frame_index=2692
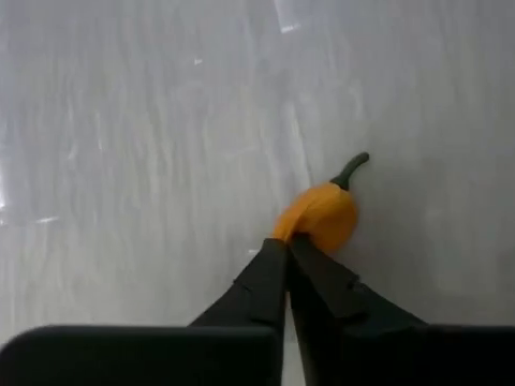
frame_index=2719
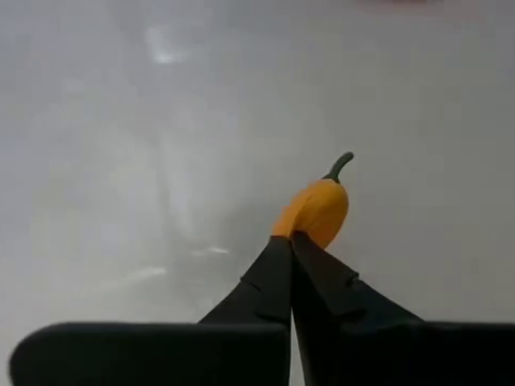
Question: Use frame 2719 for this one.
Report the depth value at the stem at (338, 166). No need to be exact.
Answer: Around 19 cm.

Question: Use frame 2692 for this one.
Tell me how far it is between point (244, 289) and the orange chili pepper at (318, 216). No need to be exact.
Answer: The distance is about 4 cm.

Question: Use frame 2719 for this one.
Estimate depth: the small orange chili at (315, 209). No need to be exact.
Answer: It's about 11 cm away.

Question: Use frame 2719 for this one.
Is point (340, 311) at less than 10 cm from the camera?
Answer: Yes.

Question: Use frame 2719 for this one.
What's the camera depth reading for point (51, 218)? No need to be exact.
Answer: The camera is 19 cm from point (51, 218).

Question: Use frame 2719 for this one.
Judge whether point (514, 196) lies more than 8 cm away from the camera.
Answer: Yes.

